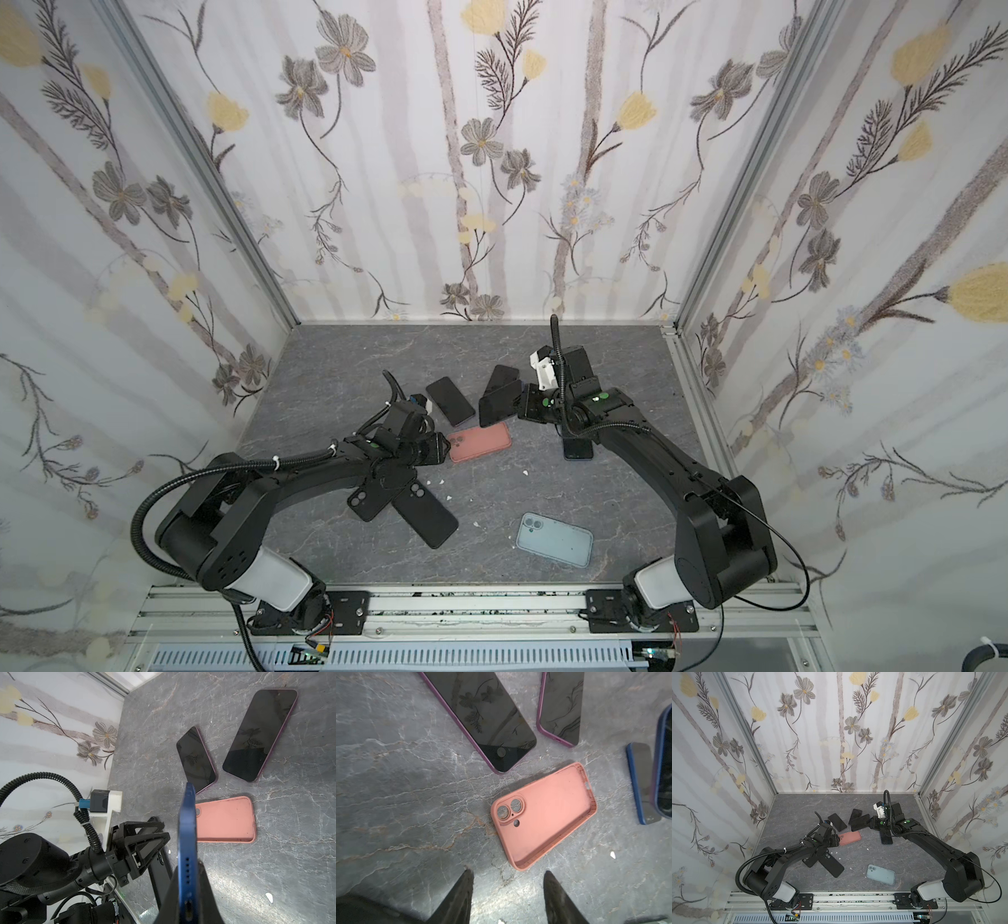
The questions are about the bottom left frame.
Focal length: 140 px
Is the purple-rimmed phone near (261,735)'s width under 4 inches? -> yep
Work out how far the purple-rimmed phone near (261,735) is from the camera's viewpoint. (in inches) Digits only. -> 9.5
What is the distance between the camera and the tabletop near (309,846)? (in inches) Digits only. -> 7.6
